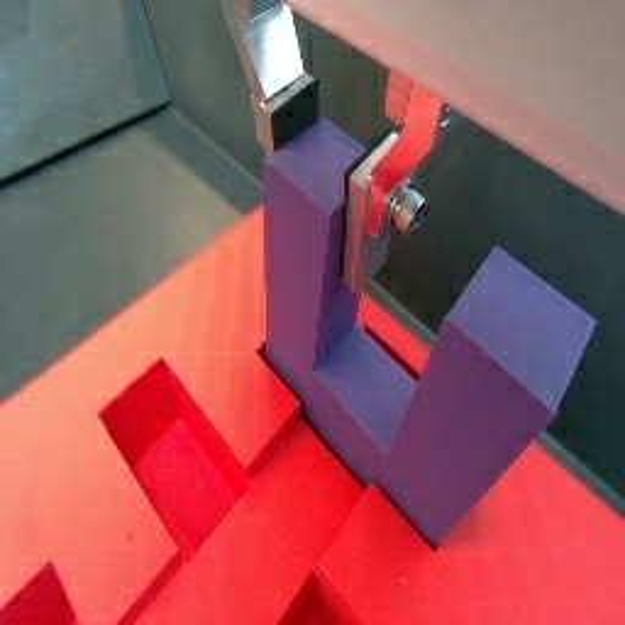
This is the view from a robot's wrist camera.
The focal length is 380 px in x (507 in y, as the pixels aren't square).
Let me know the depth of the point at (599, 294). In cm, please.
It's roughly 20.4cm from the lens.
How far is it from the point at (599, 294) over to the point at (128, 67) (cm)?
Roughly 42.7cm.
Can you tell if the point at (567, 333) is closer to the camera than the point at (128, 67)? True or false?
true
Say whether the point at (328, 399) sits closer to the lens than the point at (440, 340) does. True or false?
false
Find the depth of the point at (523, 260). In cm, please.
Roughly 22.5cm from the viewpoint.
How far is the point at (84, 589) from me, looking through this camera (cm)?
Roughly 13.5cm.
